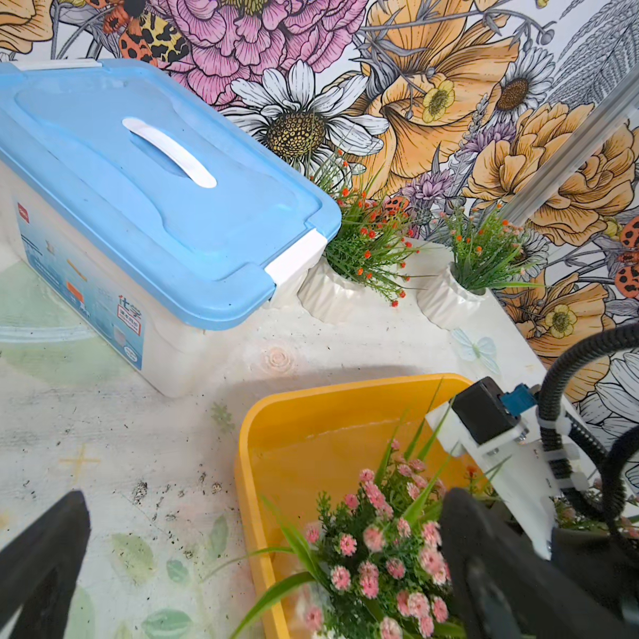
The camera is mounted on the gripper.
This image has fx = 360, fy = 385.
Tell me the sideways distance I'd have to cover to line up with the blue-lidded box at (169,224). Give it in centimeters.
Left 7.9 cm
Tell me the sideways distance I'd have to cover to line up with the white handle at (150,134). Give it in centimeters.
Left 11.4 cm
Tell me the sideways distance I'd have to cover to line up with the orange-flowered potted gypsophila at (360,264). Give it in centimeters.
Right 11.8 cm
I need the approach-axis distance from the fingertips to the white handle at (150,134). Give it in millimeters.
Approx. 318 mm
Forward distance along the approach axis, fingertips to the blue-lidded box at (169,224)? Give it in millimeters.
Approx. 217 mm
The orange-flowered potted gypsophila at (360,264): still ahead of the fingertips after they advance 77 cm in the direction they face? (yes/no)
No
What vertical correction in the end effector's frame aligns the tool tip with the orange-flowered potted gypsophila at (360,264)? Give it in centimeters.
Down 7.4 cm
